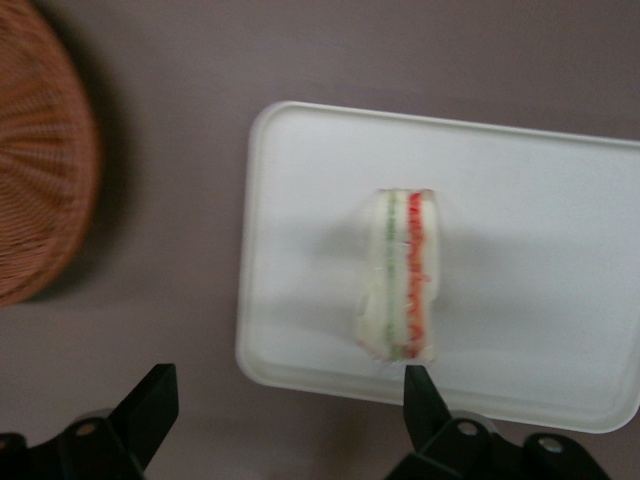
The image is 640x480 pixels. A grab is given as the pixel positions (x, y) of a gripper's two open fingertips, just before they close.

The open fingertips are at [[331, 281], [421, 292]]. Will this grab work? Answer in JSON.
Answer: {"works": false, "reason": "finger_hits_object"}

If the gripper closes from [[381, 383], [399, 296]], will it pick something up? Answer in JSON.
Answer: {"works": false, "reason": "slips"}

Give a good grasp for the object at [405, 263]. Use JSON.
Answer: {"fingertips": [[337, 325], [448, 329]]}

